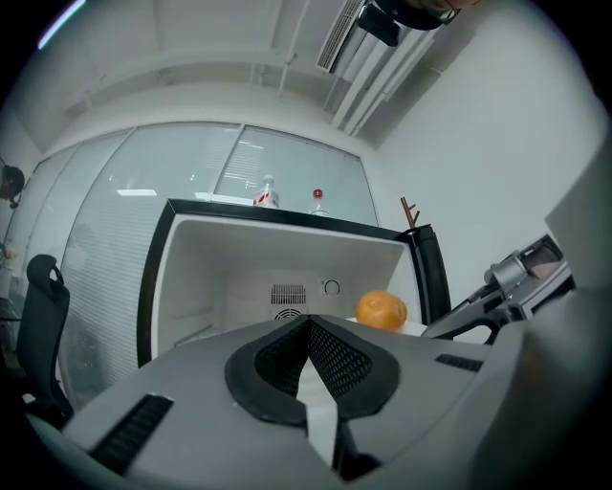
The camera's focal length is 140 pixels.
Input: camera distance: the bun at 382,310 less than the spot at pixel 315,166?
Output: yes
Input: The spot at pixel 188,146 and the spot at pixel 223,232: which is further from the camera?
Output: the spot at pixel 188,146
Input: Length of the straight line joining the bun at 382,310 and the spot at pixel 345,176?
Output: 109.0 centimetres
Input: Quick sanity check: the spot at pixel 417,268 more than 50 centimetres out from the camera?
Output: no
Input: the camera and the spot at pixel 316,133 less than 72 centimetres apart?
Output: no
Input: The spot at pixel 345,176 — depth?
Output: 105.0 centimetres
